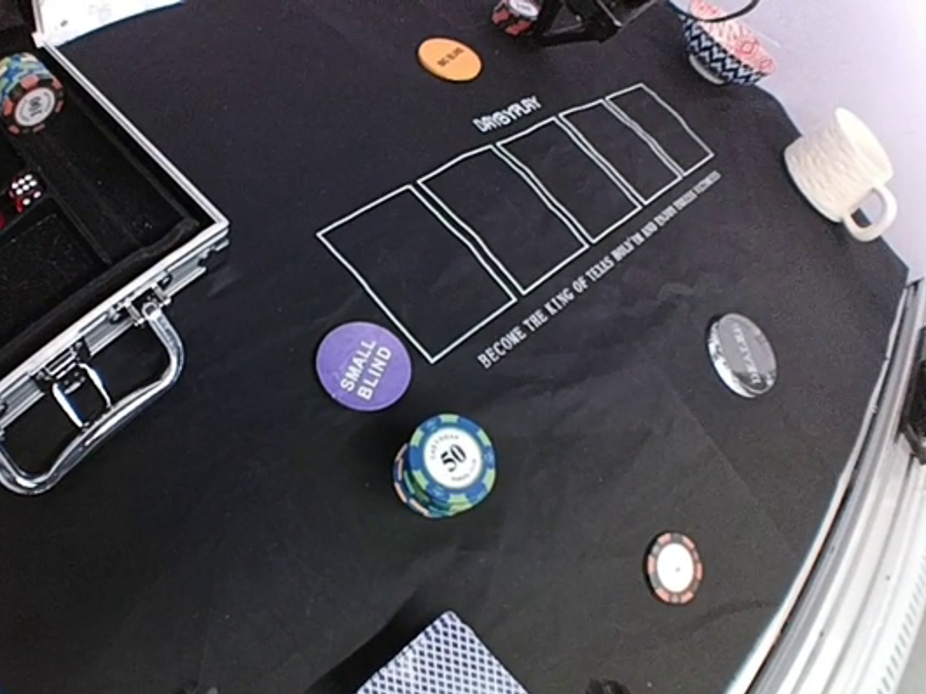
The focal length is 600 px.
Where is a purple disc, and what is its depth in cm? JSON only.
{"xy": [362, 362], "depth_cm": 29.0}
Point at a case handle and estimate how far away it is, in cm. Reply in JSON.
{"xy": [117, 415], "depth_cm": 24.5}
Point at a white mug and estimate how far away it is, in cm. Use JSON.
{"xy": [841, 165], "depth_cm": 44.3}
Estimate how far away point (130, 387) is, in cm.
25.6
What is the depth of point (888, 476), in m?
0.386
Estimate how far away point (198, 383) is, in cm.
26.7
